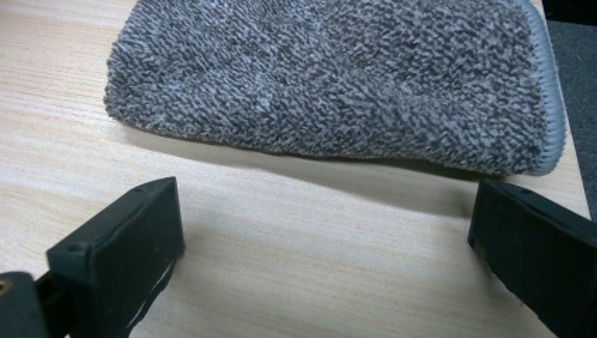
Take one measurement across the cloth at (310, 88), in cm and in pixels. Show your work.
Real size: about 14.6 cm
Opposite edges: (106, 88), (559, 88)
Size in the image = 559 - 106 = 453 px
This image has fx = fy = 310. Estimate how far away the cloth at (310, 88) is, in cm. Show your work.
Distance from the camera = focal length * real size / size in the image = 310 * 14.6 / 453 = 10.0 cm
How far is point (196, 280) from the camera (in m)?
0.091
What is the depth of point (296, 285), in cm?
9.1
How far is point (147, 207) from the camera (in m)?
0.067
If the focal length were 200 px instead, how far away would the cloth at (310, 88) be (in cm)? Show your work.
Distance from the camera = focal length * real size / size in the image = 200 * 14.6 / 453 = 6.4 cm
